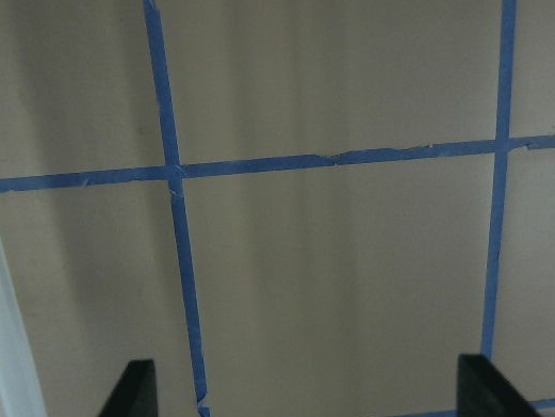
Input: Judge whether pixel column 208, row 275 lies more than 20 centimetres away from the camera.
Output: Yes
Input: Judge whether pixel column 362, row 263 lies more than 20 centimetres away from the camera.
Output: Yes
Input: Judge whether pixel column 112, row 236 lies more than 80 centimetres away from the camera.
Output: No
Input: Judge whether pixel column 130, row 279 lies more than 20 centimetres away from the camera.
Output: Yes
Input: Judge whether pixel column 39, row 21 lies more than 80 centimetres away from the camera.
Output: No
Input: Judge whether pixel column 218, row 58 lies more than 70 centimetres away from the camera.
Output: No
